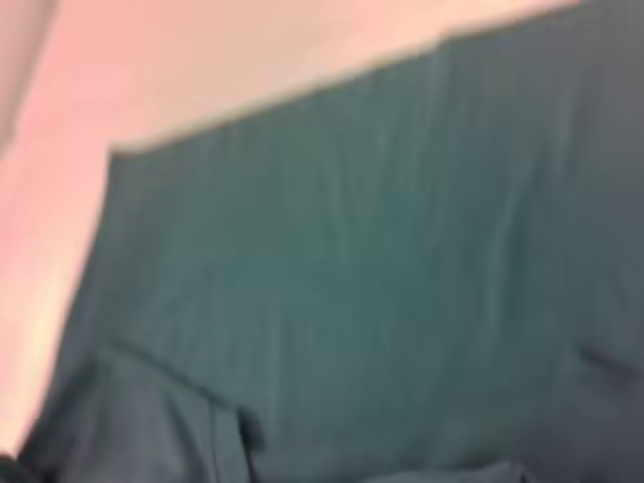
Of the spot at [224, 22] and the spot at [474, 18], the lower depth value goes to the spot at [474, 18].
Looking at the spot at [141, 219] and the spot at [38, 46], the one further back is the spot at [38, 46].
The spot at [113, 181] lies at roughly fifty-nine centimetres from the camera.
